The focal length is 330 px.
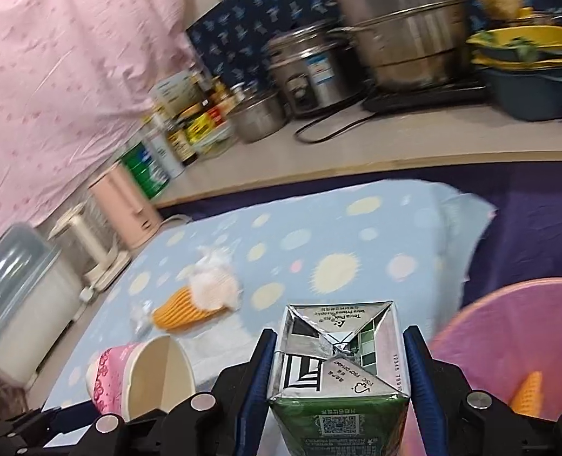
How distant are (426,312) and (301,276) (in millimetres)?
173

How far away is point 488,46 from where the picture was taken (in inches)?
15.50

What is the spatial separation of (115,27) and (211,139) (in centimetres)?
64.0

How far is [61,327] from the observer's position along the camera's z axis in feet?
2.415

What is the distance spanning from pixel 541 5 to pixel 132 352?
98.6cm

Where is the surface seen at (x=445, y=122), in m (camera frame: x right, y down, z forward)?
(0.293, -0.202, 0.541)

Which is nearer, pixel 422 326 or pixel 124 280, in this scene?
pixel 422 326

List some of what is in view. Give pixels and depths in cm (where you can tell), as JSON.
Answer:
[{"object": "lidded plastic box", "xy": [20, 292]}, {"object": "rice cooker", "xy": [301, 66], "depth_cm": 81.4}, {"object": "green drink carton", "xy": [339, 427], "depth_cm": 8.5}]

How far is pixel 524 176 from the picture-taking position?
46.9 centimetres

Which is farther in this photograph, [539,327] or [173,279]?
[173,279]

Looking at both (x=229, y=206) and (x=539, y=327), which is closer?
(x=539, y=327)

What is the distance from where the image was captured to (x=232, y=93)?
4.013 feet

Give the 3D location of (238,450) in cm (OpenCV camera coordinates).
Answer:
(-1.2, 4.9, 6.2)

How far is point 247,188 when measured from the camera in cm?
73.2

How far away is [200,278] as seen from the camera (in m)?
0.463

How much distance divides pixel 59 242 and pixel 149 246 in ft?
0.995

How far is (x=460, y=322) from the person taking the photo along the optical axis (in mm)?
244

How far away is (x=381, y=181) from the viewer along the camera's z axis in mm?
540
